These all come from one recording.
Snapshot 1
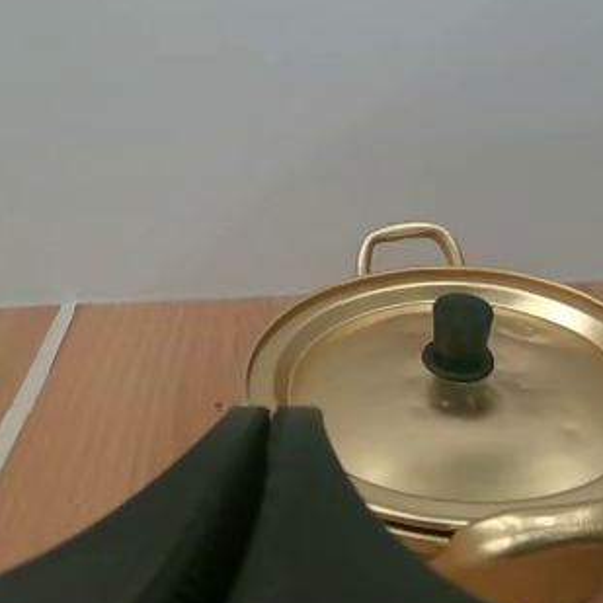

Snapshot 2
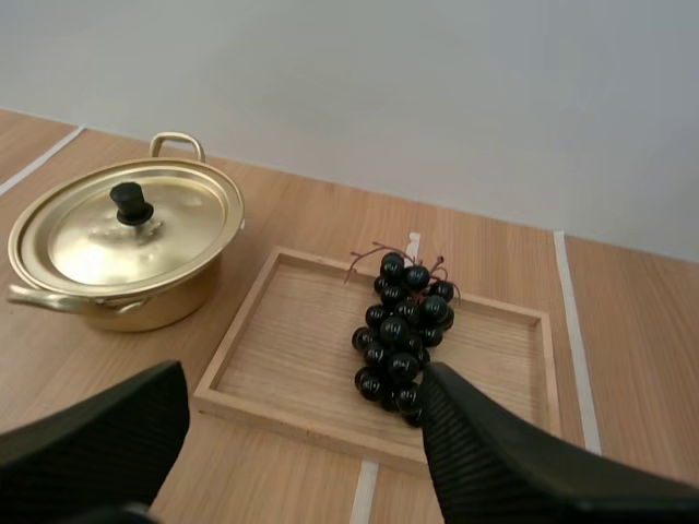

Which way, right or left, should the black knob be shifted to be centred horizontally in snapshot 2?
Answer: right
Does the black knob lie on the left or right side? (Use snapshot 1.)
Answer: right
